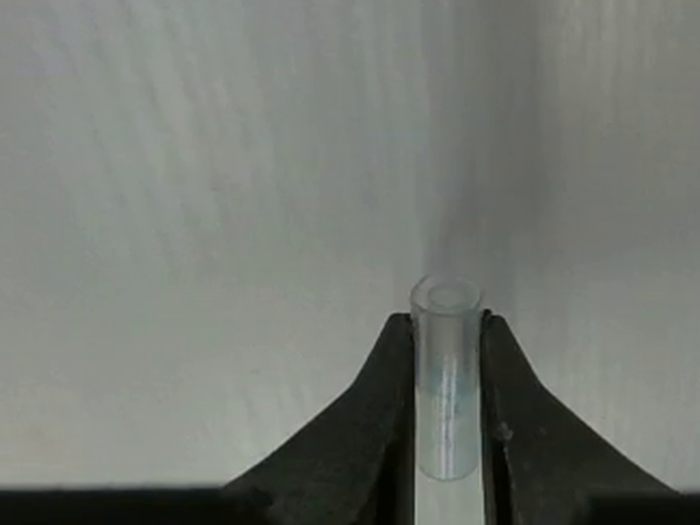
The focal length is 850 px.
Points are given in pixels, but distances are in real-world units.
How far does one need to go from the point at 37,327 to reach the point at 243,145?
60 millimetres

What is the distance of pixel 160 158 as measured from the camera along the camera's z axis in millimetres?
155

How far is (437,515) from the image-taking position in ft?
0.660

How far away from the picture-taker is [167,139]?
0.503 feet

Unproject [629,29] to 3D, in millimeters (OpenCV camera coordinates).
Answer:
(47, -39, 135)

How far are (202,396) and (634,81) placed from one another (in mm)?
109

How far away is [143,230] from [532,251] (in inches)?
2.89

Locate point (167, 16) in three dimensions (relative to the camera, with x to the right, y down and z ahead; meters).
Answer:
(-0.030, -0.040, 0.141)

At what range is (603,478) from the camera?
0.079 m

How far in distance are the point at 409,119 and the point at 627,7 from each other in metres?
0.042

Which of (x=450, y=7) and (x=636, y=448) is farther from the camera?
(x=636, y=448)

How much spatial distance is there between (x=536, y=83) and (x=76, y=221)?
3.48 inches

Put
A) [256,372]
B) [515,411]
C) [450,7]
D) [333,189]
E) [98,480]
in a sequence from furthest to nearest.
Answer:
[98,480] → [256,372] → [333,189] → [450,7] → [515,411]

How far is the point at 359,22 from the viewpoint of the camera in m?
0.138

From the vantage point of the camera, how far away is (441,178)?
0.153 metres

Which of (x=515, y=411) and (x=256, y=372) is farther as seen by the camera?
(x=256, y=372)

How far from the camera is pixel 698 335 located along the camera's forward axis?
0.167m

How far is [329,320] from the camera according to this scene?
17.2 centimetres

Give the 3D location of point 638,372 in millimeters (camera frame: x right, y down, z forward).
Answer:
(61, 23, 173)

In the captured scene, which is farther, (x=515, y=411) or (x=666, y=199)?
(x=666, y=199)

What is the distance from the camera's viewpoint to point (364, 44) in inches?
5.53

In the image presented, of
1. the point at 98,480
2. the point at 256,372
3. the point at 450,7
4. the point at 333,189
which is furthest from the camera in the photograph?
the point at 98,480
